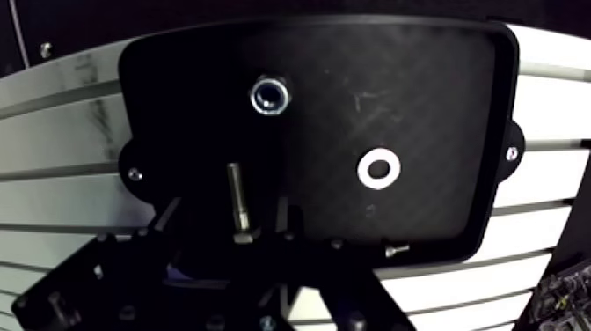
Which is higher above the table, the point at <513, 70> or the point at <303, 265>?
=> The point at <303, 265> is higher.
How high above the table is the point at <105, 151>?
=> It's 0.0 centimetres up.
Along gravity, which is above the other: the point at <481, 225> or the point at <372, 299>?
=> It's the point at <372, 299>.
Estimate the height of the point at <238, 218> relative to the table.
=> Its height is 1.6 centimetres.
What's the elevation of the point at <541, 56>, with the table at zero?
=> Its height is 0.0 centimetres.
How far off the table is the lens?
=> It's 16.6 centimetres up.
